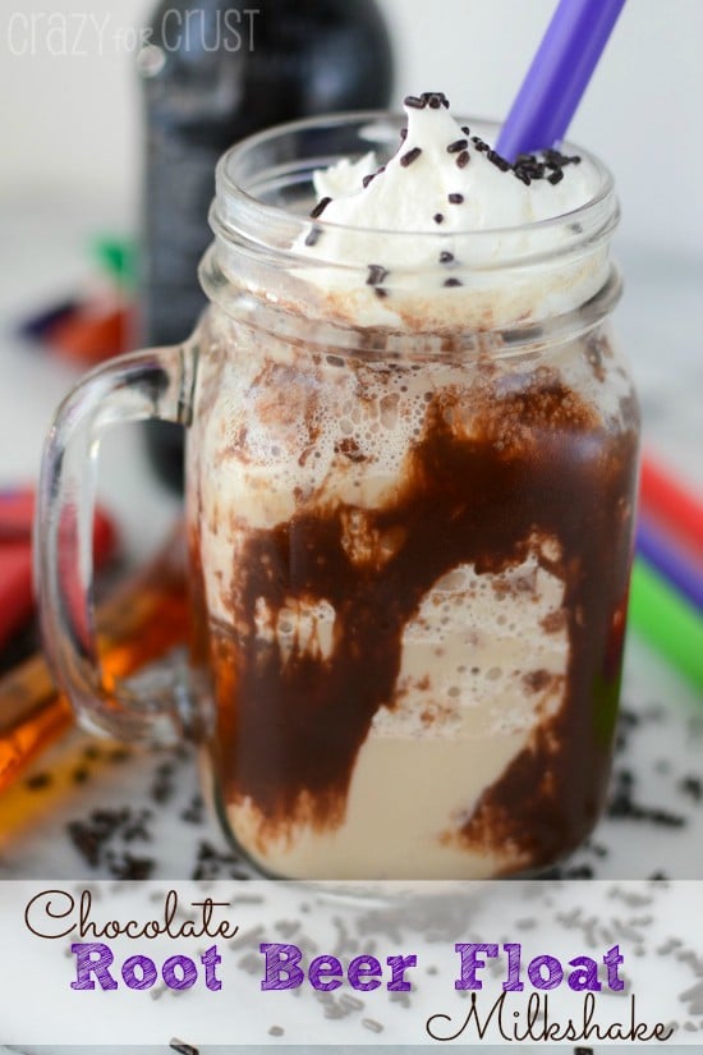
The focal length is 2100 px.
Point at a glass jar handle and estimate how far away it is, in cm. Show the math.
Location: (73, 541)
Opposite edges: (96, 729), (111, 361)
Size in the image = sqrt((111 - 96)**2 + (729 - 361)**2) = 368 px
Actual size ~ 7.3 cm
Distance from the camera = focal length * actual size / size in the image = 2100 * 7.3 / 368 = 41.7 cm
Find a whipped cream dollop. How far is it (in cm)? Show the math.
Location: (451, 230)
Opposite edges: (298, 241), (602, 248)
Size in the image = sqrt((602 - 298)**2 + (248 - 241)**2) = 304 px
Actual size ~ 5.3 cm
Distance from the camera = focal length * actual size / size in the image = 2100 * 5.3 / 304 = 36.6 cm
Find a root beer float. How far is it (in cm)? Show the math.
Location: (410, 496)
Opposite edges: (410, 100), (410, 874)
Size in the image = 874 - 100 = 774 px
Actual size ~ 13.9 cm
Distance from the camera = focal length * actual size / size in the image = 2100 * 13.9 / 774 = 37.7 cm
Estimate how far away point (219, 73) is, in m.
0.496
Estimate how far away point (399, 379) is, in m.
0.368
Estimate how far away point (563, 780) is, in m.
0.403
